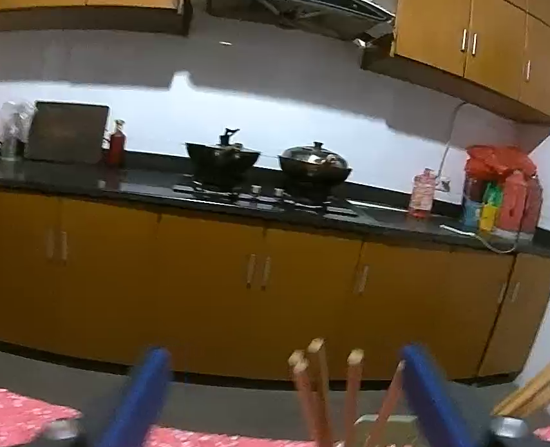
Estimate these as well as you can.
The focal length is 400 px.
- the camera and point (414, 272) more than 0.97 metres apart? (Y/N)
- Y
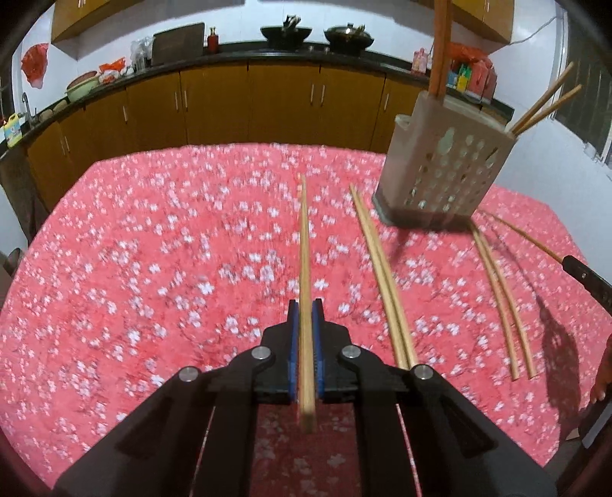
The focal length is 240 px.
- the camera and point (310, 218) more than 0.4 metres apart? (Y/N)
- N
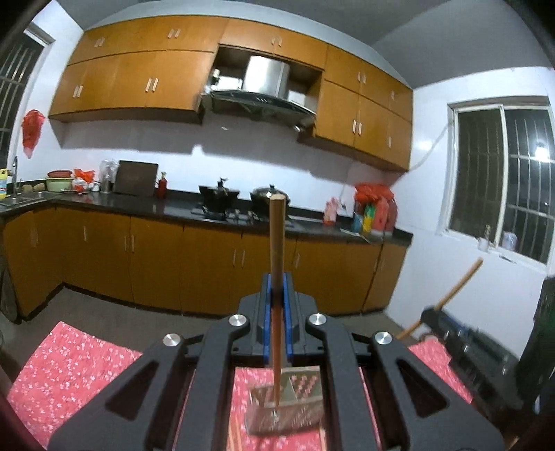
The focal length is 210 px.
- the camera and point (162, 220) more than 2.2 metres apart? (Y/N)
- N
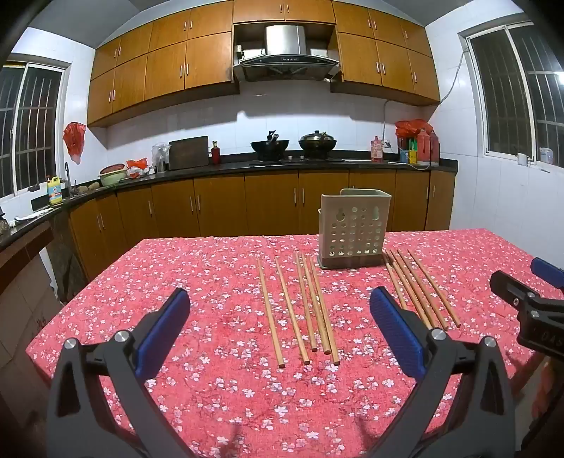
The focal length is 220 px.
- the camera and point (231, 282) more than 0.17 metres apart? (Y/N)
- Y
